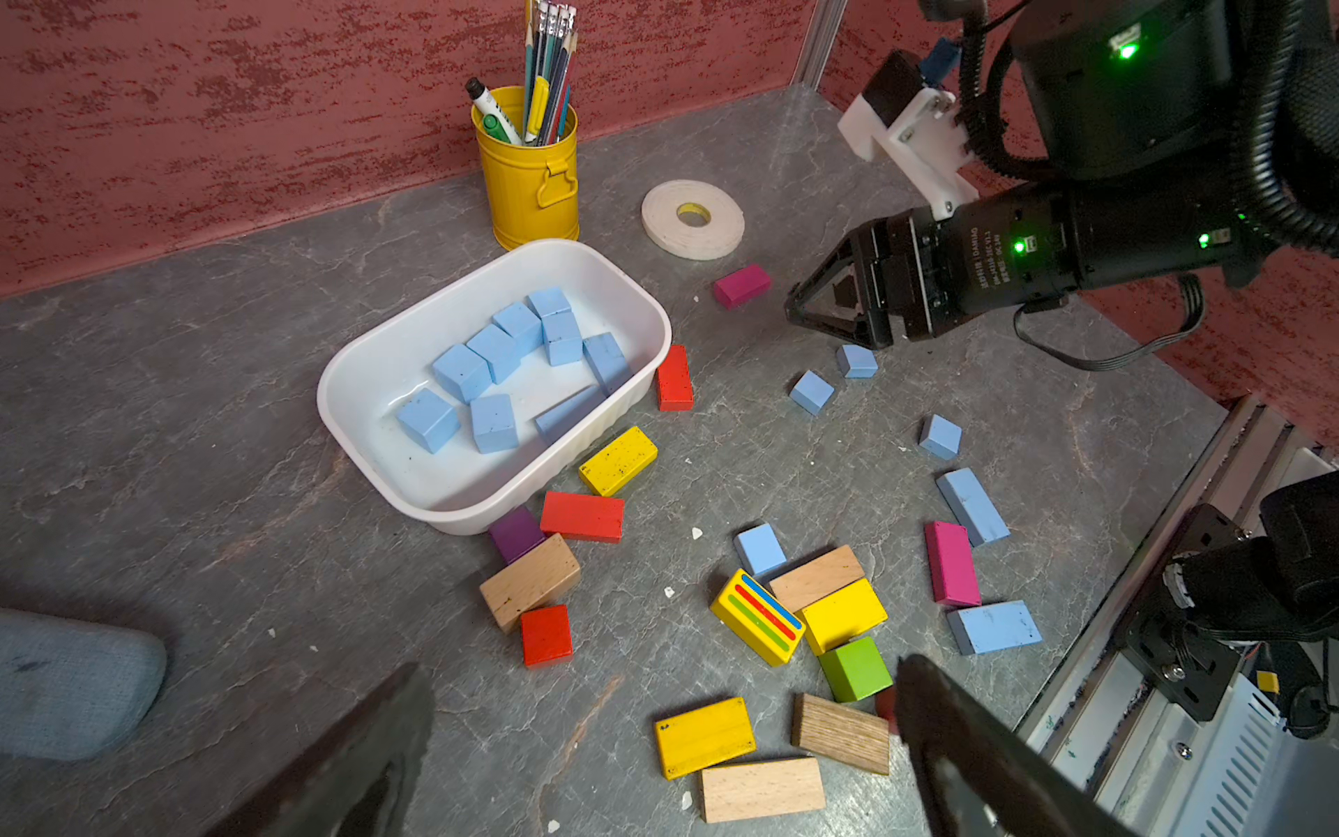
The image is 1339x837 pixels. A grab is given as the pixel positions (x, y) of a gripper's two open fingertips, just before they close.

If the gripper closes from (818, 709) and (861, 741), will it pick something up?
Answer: No

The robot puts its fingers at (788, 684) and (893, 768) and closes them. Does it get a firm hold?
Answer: Yes

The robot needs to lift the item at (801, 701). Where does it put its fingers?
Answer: [[779, 720], [892, 749]]

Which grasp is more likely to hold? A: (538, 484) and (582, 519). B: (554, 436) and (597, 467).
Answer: B

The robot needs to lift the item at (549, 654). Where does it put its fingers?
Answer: [[556, 430], [590, 476]]

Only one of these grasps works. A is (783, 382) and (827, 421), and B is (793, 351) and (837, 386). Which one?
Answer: A

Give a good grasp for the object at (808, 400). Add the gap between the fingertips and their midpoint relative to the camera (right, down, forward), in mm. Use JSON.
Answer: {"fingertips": [[786, 379], [833, 412]], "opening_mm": 52, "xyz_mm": [140, -16, 453]}

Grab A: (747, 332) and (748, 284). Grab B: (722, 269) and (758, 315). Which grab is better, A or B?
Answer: B

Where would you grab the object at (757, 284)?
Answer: [[701, 282], [780, 296]]

